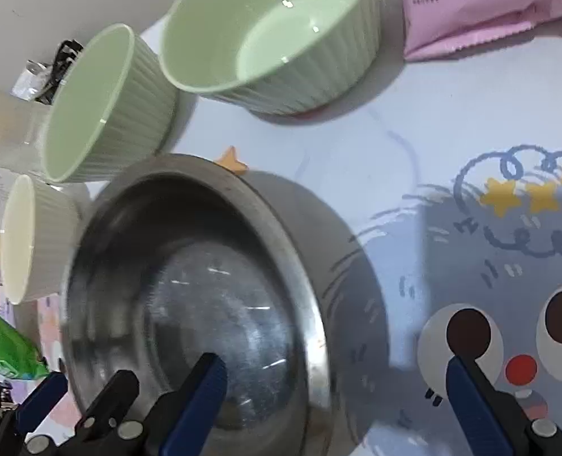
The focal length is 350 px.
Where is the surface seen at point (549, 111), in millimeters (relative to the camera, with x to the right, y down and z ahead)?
(119, -59, 119)

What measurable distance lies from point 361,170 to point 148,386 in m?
0.19

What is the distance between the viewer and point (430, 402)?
0.425 feet

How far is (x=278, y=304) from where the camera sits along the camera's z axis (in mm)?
172

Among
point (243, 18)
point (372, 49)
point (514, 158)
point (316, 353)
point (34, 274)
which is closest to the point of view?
point (316, 353)

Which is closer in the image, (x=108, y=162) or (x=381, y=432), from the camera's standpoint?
(x=381, y=432)

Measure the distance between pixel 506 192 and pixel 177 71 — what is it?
162 mm

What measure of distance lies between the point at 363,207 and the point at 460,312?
0.06 metres

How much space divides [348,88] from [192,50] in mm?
88

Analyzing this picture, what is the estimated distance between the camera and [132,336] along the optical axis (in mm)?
208

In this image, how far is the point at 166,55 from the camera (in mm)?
158

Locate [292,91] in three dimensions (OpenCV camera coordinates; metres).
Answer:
(0.003, -0.060, 0.144)

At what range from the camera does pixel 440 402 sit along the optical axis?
128 mm

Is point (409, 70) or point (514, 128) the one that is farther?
point (409, 70)

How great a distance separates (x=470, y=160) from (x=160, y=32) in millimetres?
278

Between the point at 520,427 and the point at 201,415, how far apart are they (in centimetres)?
8.7

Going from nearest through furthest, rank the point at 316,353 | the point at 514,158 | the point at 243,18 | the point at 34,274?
the point at 316,353 → the point at 514,158 → the point at 243,18 → the point at 34,274

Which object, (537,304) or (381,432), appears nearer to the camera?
(537,304)

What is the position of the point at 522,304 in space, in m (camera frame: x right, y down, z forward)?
(0.099, 0.030, 0.117)

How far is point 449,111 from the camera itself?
14.3 centimetres

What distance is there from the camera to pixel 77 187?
0.29 meters

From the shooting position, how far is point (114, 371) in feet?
0.64

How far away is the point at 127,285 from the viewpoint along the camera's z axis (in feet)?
0.67
